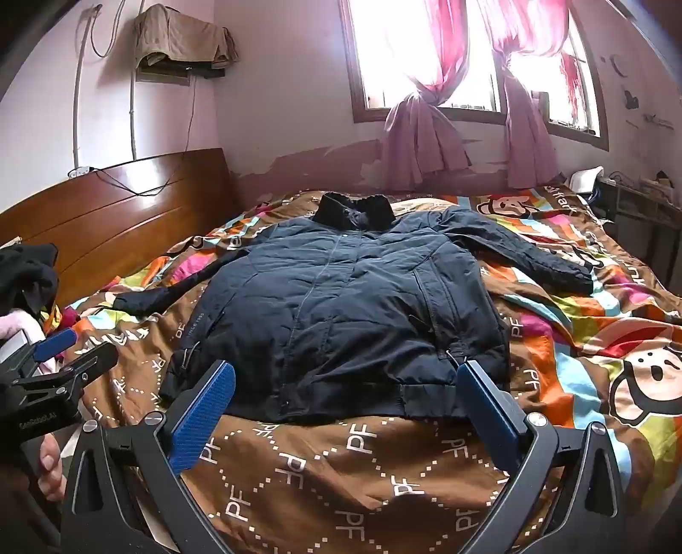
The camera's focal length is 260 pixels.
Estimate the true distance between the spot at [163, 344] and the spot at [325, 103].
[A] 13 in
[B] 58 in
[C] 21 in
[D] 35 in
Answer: B
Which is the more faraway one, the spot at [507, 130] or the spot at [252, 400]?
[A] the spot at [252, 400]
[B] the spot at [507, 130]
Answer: B
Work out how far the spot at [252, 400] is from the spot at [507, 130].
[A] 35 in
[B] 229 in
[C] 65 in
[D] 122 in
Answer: C
